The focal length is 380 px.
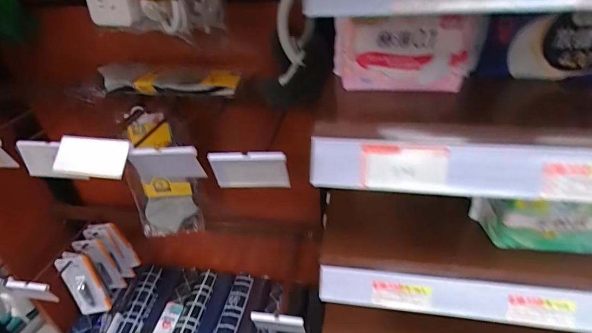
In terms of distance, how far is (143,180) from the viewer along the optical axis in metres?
0.648

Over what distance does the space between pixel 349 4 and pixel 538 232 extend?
1.074ft

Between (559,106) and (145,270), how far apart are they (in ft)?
2.983

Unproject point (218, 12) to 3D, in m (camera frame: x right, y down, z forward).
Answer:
(-0.095, -0.187, 0.458)

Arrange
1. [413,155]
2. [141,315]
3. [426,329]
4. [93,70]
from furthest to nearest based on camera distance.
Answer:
1. [141,315]
2. [93,70]
3. [426,329]
4. [413,155]

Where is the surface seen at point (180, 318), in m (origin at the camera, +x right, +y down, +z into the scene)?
(-0.259, 0.340, 0.844)

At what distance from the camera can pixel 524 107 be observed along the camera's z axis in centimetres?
41.6

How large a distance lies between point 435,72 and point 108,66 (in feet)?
1.511

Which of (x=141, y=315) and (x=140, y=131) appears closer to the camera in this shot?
(x=140, y=131)

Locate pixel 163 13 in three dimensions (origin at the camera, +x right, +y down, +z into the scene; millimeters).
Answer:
(-137, -158, 389)

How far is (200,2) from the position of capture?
40.4 centimetres

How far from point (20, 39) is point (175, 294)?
24.57 inches

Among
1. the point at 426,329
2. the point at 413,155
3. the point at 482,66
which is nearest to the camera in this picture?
the point at 413,155

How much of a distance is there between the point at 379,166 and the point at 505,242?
225mm

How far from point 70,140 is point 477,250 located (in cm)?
50.6

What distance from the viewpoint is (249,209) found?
82.0cm

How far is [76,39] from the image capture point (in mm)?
552

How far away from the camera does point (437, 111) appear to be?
42.3 centimetres

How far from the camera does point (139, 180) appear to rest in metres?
0.651

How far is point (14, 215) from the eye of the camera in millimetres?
858

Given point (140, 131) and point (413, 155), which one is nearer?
point (413, 155)

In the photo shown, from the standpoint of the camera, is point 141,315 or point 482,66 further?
point 141,315

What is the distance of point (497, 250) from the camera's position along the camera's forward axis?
0.475 metres
